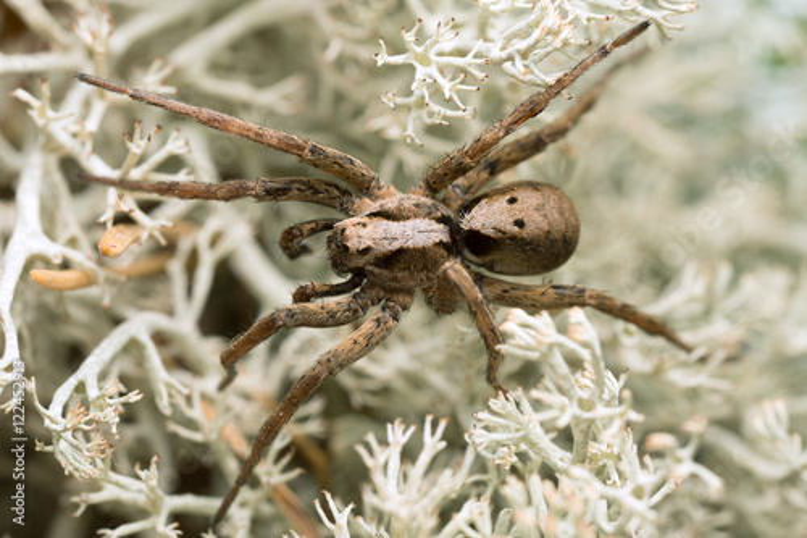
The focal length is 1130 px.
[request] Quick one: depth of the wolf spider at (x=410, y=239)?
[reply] 5.4 centimeters
